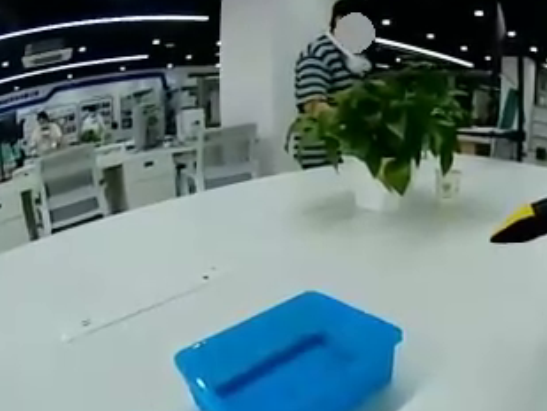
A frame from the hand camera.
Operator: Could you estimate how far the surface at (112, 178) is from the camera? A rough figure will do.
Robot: 267cm.
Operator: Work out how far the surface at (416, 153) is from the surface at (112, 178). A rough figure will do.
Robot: 249cm.
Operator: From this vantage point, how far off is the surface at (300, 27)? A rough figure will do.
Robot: 337cm.
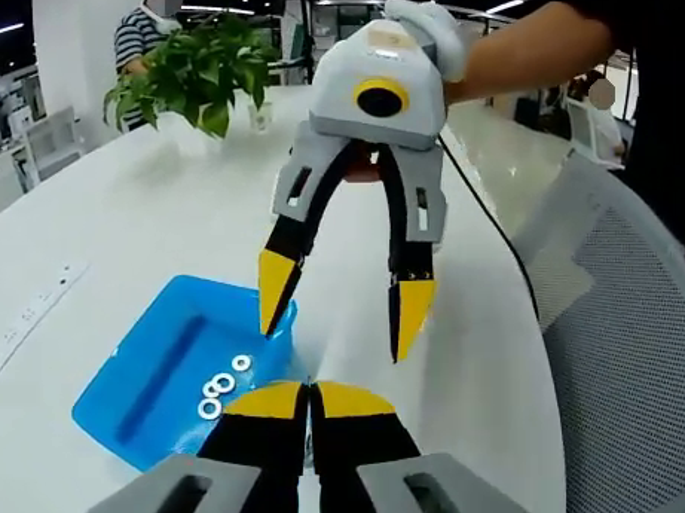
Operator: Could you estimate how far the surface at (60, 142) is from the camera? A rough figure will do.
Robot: 160cm.
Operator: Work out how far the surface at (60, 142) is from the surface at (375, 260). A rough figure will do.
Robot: 272cm.
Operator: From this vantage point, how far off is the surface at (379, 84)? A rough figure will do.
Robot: 13cm.
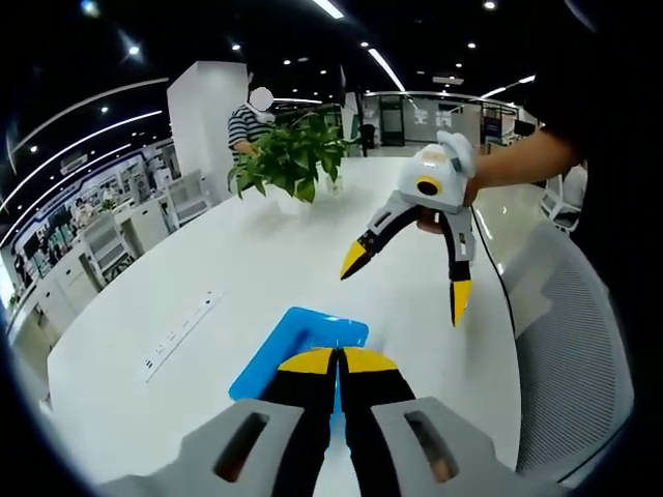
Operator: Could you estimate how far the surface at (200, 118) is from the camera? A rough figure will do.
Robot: 228cm.
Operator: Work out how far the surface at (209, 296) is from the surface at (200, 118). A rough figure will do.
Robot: 319cm.
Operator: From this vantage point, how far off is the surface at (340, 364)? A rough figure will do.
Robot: 10cm.
